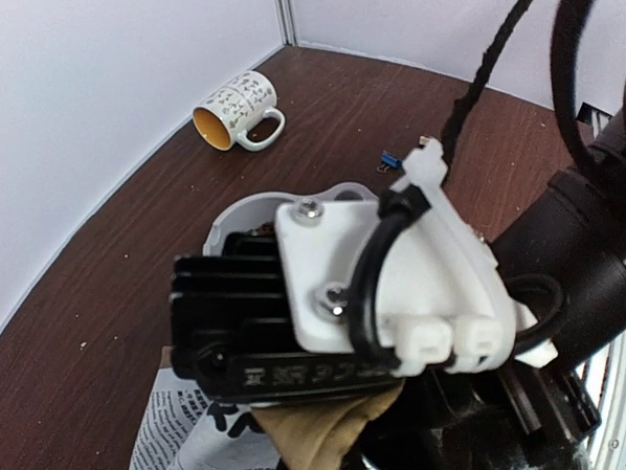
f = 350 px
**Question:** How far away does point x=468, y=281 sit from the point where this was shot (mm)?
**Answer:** Approx. 67 mm.

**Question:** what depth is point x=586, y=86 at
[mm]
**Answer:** Approx. 513 mm.

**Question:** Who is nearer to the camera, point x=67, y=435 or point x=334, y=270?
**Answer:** Point x=334, y=270.

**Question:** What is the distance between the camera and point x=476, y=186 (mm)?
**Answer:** Approx. 448 mm.

